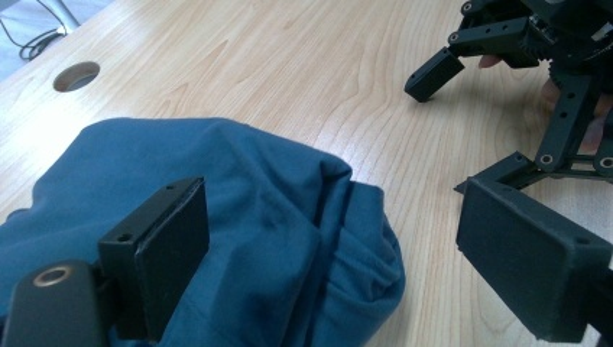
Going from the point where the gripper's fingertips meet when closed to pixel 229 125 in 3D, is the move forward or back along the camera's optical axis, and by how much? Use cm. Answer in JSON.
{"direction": "forward", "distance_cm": 2.7}

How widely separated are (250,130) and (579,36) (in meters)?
0.159

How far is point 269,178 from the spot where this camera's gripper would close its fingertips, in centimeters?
2.5

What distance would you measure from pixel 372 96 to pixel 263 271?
19.5cm

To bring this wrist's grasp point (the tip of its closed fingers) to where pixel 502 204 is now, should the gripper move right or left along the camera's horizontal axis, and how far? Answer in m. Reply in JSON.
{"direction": "right", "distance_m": 0.039}

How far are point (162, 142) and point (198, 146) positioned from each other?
32 millimetres

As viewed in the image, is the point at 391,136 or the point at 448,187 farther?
the point at 391,136

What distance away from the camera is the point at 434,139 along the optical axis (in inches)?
8.92

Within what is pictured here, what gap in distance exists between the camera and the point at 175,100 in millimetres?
288

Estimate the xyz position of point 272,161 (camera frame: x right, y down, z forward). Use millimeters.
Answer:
(-13, -5, 122)

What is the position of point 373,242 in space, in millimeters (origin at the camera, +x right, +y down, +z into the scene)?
(28, 28, 125)

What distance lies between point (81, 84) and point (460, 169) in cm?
36.9

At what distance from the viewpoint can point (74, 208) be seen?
0.163 metres

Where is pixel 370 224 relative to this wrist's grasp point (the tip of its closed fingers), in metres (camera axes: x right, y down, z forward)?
(0.016, 0.014, 0.013)

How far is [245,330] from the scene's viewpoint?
10.1 centimetres

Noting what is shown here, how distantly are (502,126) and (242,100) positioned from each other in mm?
207

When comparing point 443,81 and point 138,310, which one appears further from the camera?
point 443,81

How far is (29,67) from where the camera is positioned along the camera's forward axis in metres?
0.356

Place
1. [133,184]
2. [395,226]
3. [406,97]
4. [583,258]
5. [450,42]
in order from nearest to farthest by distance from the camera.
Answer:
[583,258], [133,184], [395,226], [450,42], [406,97]

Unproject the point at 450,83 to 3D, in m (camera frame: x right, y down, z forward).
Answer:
(0.120, -0.074, 0.256)

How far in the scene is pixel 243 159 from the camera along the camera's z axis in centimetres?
12.7

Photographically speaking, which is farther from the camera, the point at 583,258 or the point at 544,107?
the point at 544,107

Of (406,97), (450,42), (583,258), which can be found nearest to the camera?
(583,258)

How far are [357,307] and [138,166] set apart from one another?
0.429 feet

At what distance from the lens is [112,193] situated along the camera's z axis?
6.47 inches

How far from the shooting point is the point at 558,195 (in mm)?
190

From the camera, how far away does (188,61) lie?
0.322m
